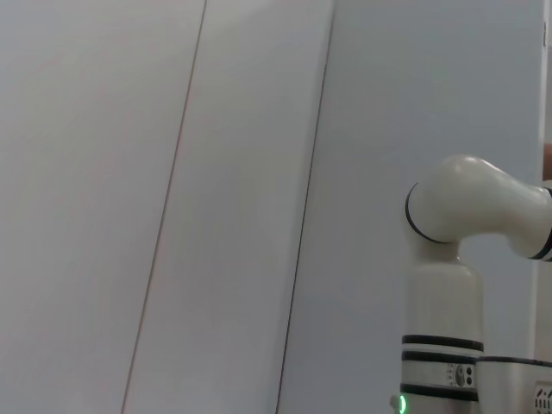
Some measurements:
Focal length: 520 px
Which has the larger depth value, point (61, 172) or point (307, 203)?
point (307, 203)
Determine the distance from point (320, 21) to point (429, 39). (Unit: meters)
0.206 meters
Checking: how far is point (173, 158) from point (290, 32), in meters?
0.385 meters
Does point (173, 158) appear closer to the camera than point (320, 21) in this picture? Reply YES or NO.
YES
